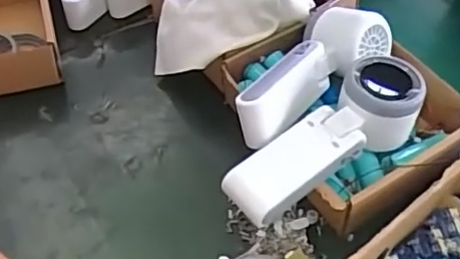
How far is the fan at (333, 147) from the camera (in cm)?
43.3
